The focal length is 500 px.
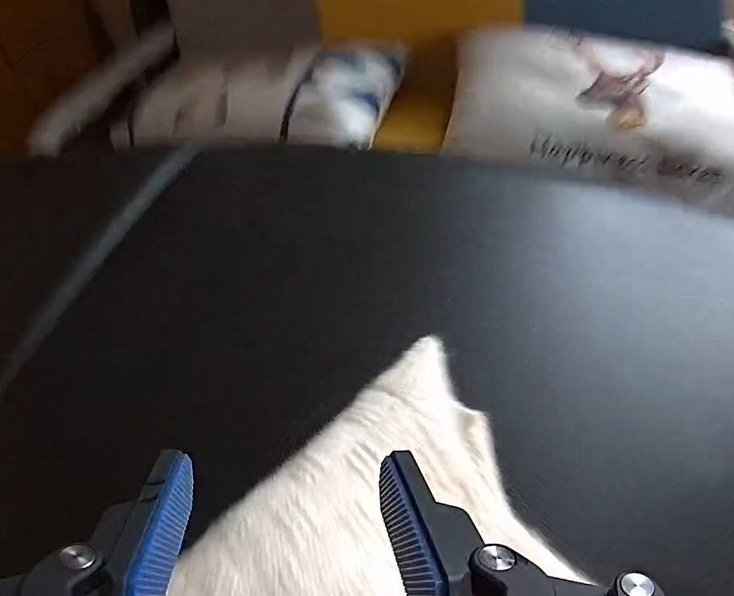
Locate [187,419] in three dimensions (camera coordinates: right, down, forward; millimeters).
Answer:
(-106, 73, 276)

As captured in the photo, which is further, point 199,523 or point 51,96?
point 51,96

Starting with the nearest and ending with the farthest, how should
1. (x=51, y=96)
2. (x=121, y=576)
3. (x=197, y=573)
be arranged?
(x=121, y=576)
(x=197, y=573)
(x=51, y=96)

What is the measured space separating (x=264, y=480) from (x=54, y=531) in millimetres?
142

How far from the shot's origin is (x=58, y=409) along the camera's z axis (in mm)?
295

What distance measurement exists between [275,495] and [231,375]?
9.3 centimetres

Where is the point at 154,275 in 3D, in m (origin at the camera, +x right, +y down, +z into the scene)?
(-0.164, -0.019, 0.363)

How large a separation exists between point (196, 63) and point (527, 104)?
0.63 meters

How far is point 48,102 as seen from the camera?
1.16m

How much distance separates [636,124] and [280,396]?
1.753 feet

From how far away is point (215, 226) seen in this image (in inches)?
15.24

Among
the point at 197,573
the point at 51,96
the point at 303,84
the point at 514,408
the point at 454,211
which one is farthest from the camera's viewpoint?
the point at 51,96

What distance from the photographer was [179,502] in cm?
10.0

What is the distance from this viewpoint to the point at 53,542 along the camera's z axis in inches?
8.96

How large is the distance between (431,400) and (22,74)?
1.44 metres

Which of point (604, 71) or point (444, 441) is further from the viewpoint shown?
point (604, 71)

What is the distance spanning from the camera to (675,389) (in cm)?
24.4

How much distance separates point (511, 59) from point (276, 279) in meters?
0.50

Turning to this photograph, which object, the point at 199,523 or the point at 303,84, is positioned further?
the point at 303,84

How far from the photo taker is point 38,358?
329 mm

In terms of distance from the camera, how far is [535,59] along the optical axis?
59.7cm

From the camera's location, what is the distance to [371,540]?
0.20 metres

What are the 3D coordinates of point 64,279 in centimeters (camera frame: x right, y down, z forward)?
(-26.9, -2.0, 38.7)
